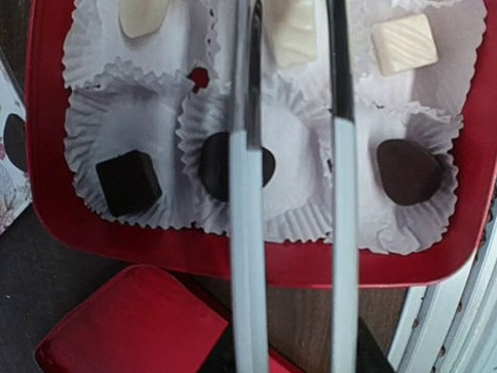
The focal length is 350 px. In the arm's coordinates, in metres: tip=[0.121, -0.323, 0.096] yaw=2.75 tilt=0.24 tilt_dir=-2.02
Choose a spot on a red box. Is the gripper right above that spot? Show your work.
Red box: at (302, 266)
Spot straight below the gripper: (294, 276)
Error right in the picture ~ 0.002 m
Error up in the picture ~ 0.000 m
Picture right, in the arm's axes = (cos(yaw), sin(yaw)) = (cos(2.75), sin(2.75)) = (-0.924, 0.382)
Picture up, in the arm's axes = (-sin(yaw), cos(yaw)) = (-0.382, -0.924)
Move = error right * picture right + error up * picture up = 0.002 * (-0.924, 0.382) + 0.000 * (-0.382, -0.924) = (-0.002, 0.001) m
Target = tip + move = (0.121, -0.323) + (-0.002, 0.001) = (0.119, -0.322) m
Length of the move = sqrt((-0.002)**2 + 0.001**2) = 0.002 m
Lined up (within 0.02 m)? 0.002 < 0.02, so yes
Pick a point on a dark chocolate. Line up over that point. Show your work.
Dark chocolate: at (126, 177)
Spot straight below the gripper: (294, 276)
Error right in the picture ~ -0.079 m
Error up in the picture ~ 0.030 m
Picture right, in the arm's axes = (cos(yaw), sin(yaw)) = (cos(2.75), sin(2.75)) = (-0.924, 0.382)
Picture up, in the arm's axes = (-sin(yaw), cos(yaw)) = (-0.382, -0.924)
Move = error right * picture right + error up * picture up = -0.079 * (-0.924, 0.382) + 0.030 * (-0.382, -0.924) = (0.062, -0.058) m
Target = tip + move = (0.121, -0.323) + (0.062, -0.058) = (0.183, -0.381) m
Length of the move = sqrt(0.062**2 + (-0.058)**2) = 0.085 m
Lined up before the move (within 0.02 m)? 0.085 >= 0.02, so no
